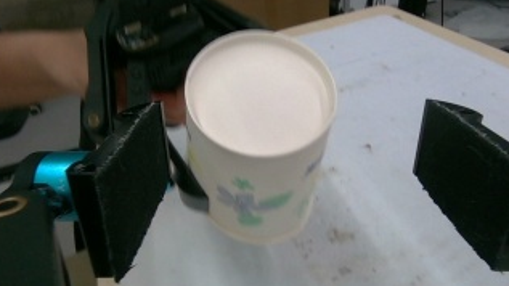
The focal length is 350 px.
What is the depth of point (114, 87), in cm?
19.2
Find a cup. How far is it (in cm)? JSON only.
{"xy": [259, 84], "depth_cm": 14.0}
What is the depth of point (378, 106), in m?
0.41
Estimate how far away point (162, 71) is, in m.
0.20
